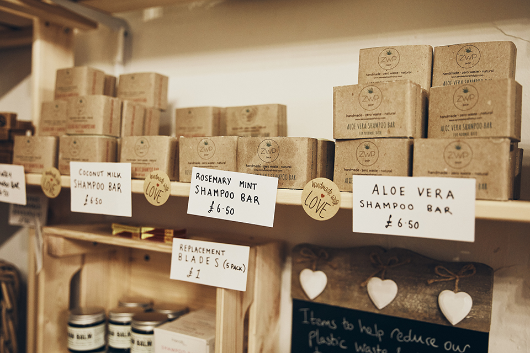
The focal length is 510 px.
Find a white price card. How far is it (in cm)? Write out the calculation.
Pixel: (414, 206)
Endpoints: (354, 202), (474, 210)
Size in the image = √((474 − 354)² + (210 − 202)²) = 120 px
Real size ≈ 9.9 cm
Depth = focal length × real size / size in the image = 510 × 9.9 / 120 = 42.1 cm
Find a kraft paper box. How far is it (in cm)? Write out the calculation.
Pixel: (470, 163)
Endpoints: (414, 151), (514, 173)
Size in the image = √((514 − 414)² + (173 − 151)²) = 102 px
Real size ≈ 8.2 cm
Depth = focal length × real size / size in the image = 510 × 8.2 / 102 = 41.0 cm
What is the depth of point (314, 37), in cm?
61.5
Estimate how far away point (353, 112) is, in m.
0.454
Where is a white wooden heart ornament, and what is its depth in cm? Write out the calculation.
Pixel: (455, 305)
Endpoints: (438, 295), (468, 313)
Size in the image = √((468 − 438)² + (313 − 295)²) = 35 px
Real size ≈ 3.5 cm
Depth = focal length × real size / size in the image = 510 × 3.5 / 35 = 51.0 cm
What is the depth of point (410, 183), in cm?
42.4
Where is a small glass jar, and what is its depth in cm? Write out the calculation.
Pixel: (170, 310)
Endpoints: (153, 309), (187, 311)
Size in the image = √((187 − 153)² + (311 − 309)²) = 34 px
Real size ≈ 4.3 cm
Depth = focal length × real size / size in the image = 510 × 4.3 / 34 = 64.5 cm
